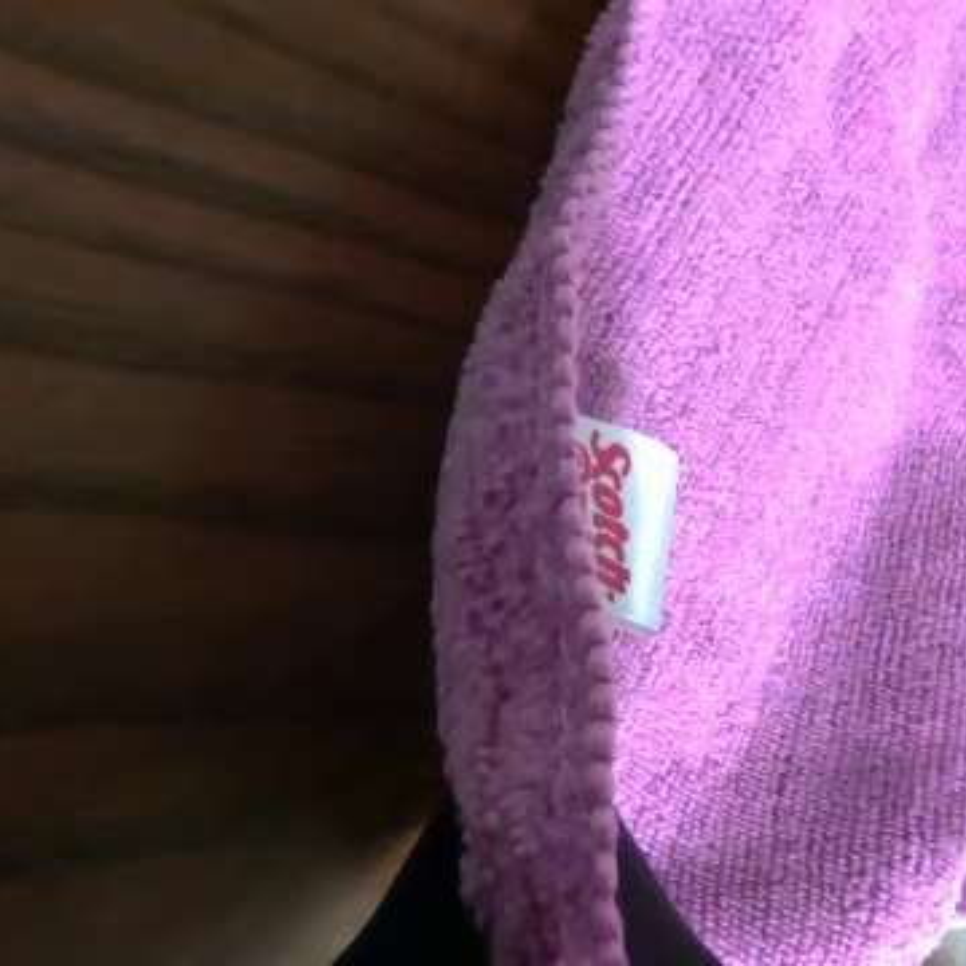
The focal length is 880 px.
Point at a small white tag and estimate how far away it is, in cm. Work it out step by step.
Location: (626, 457)
Endpoints: (627, 430), (627, 626)
Size in pixels = 626 - 430 = 196 px
Actual size ≈ 2.3 cm
Depth = focal length * actual size / size in pixels = 880 * 2.3 / 196 = 10.3 cm
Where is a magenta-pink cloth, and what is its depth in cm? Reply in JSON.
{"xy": [854, 280], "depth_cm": 14.0}
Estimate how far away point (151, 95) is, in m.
0.066
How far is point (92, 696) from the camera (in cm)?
7.1
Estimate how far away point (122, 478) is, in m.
0.070
